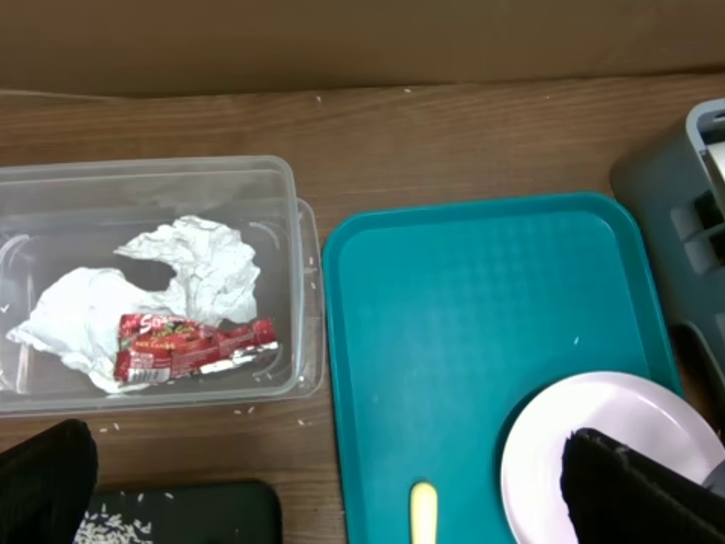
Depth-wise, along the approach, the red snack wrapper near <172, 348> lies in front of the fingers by 0.274 m.
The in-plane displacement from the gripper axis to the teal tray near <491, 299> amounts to 0.150 m to the right and 0.154 m down.
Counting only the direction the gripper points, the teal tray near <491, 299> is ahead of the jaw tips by 0.333 m.
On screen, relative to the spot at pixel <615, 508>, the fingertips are higher.
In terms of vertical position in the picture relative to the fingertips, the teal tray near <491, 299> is further up.
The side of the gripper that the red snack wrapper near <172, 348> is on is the left.
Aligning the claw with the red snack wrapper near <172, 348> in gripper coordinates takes 0.135 m to the left and 0.168 m down.
